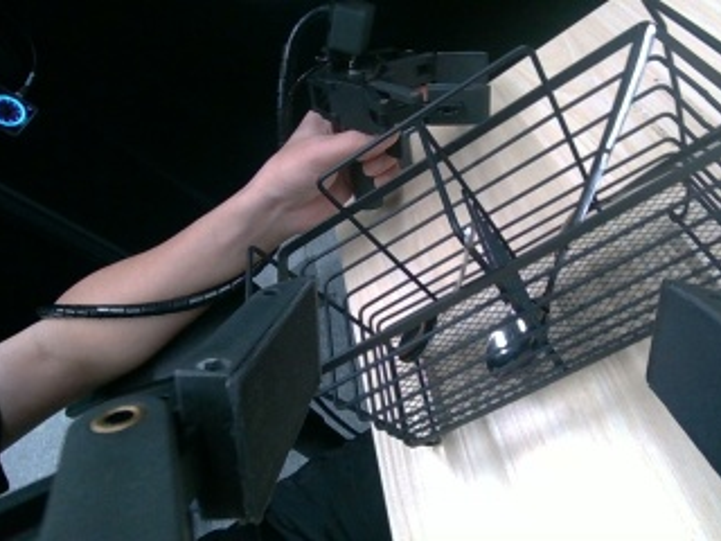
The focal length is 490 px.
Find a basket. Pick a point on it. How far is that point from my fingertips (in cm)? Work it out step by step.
Where the fingertips would meet: at (475, 298), depth ≈ 11.2 cm
Basket: at (618, 206), depth ≈ 16.3 cm
Ahead = object depth − fingertip depth = 16.3 − 11.2 = 5.1 cm
Right of the fingertips ≈ 5.2 cm
Down from the fingertips ≈ -2.8 cm
Total distance = √(ahead² + right² + down²) = √(5.1² + 5.2² + (-2.8)²) = 7.8 cm
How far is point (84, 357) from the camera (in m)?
0.400
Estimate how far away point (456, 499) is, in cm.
27.6
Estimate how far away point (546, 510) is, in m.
0.250
